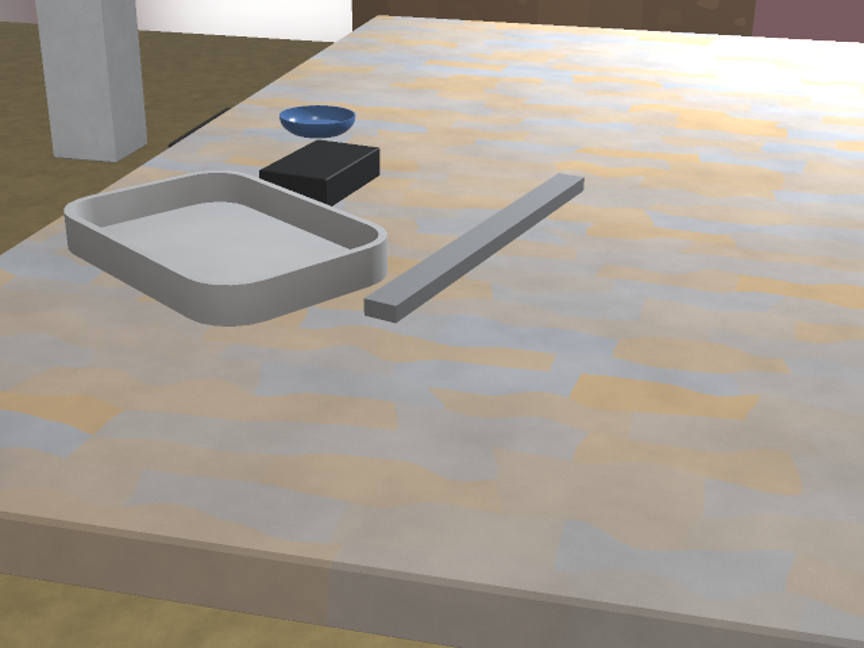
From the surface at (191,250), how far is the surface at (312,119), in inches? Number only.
12.3
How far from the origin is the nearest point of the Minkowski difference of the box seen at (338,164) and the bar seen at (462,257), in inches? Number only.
4.4
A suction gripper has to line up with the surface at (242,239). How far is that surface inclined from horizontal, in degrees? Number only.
0
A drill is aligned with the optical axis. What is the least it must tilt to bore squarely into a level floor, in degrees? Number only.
66
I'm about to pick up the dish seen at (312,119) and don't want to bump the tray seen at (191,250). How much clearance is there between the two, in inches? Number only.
6.4
